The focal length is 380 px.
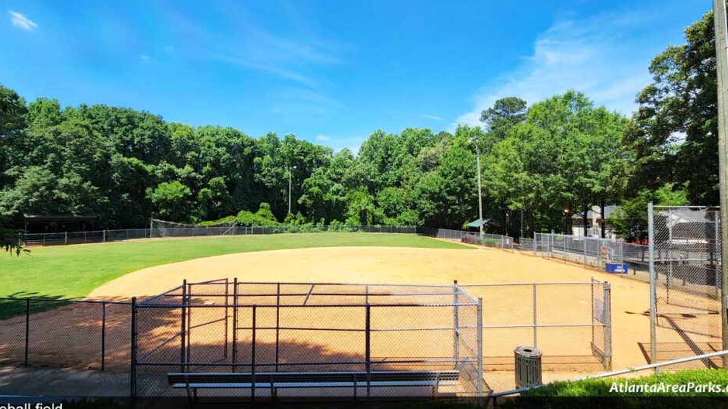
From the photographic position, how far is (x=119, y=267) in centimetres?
2550

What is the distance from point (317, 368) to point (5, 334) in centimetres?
1057

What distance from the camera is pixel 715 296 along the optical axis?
13985mm

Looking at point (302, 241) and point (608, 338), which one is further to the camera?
point (302, 241)

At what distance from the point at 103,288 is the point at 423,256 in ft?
76.0

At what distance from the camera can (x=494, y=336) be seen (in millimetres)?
12138

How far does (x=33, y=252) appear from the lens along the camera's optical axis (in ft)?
119

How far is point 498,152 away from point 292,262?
1689 inches

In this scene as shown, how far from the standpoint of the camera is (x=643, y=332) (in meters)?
12.5

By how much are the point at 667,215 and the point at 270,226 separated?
6397 cm

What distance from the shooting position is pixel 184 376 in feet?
23.5

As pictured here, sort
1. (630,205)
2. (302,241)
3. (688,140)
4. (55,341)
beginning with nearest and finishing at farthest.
(55,341) → (688,140) → (630,205) → (302,241)

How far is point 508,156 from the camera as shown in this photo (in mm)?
48898

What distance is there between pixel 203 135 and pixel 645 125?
7536 centimetres

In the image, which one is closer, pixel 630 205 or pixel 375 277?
pixel 375 277

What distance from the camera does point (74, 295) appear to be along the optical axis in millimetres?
17532

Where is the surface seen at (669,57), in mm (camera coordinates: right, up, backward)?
(18646, 8969, -22971)

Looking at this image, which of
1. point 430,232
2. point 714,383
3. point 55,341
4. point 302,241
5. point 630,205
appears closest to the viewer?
point 714,383

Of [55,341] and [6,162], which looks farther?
[6,162]

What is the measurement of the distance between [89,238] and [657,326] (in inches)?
2293

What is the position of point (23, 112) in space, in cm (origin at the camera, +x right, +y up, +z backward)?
(-4646, 1254, -5102)

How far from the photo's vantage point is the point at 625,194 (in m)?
39.4

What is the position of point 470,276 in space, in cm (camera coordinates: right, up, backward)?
(661, -451, -2353)
